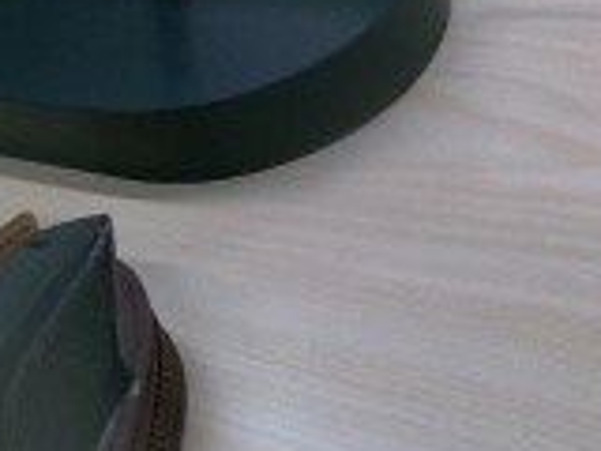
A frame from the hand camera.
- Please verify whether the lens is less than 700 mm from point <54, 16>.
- Yes
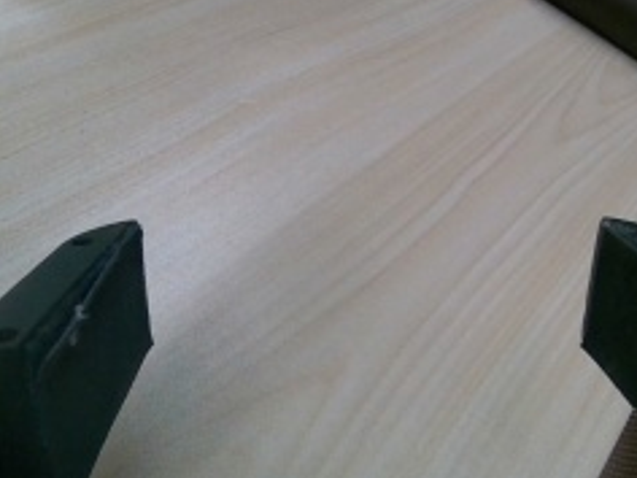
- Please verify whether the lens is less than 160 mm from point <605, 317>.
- Yes
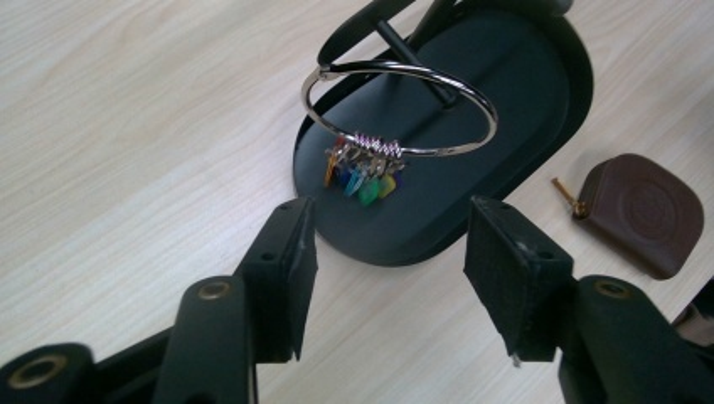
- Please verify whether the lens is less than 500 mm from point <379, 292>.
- Yes
